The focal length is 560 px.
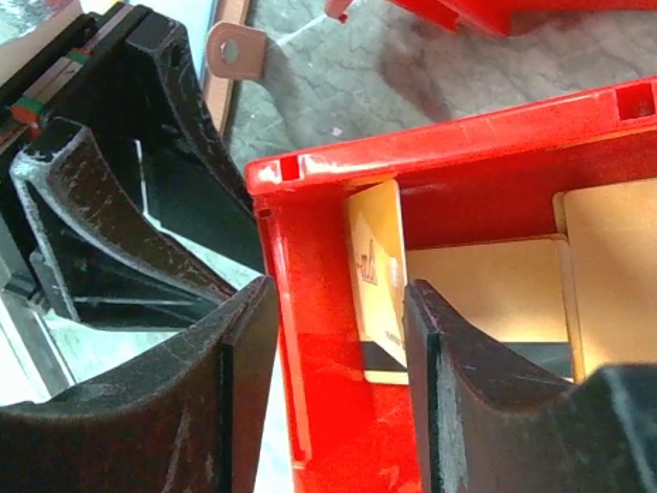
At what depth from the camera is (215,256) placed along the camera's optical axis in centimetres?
28.6

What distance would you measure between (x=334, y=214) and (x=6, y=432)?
173 millimetres

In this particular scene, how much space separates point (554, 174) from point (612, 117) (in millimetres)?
79

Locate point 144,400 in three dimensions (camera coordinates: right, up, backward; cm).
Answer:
(-2.3, -1.9, -7.3)

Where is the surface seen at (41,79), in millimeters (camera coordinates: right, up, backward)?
(-85, 49, -166)

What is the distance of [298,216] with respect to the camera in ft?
0.644

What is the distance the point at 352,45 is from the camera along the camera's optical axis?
9.03 inches

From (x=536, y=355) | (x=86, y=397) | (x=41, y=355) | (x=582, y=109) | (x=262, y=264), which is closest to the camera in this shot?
(x=86, y=397)

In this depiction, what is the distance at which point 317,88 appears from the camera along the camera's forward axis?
242mm

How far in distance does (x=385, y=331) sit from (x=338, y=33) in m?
0.126

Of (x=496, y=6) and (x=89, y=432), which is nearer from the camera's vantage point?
(x=89, y=432)

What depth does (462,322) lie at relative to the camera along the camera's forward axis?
10.8 cm

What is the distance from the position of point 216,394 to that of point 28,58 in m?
0.138

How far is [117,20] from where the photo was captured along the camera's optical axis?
0.624 ft

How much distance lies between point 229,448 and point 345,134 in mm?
174

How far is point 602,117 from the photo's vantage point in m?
0.113

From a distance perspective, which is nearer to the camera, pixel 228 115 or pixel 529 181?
pixel 529 181

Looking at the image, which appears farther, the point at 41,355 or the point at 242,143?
the point at 41,355

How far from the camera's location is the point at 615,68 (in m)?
0.176

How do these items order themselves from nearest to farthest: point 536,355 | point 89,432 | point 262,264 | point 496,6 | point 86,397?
point 89,432 → point 86,397 → point 496,6 → point 536,355 → point 262,264

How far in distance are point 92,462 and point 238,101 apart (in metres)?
0.236

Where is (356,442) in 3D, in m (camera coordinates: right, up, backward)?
(0.011, -0.074, -0.212)

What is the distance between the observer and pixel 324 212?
0.672ft
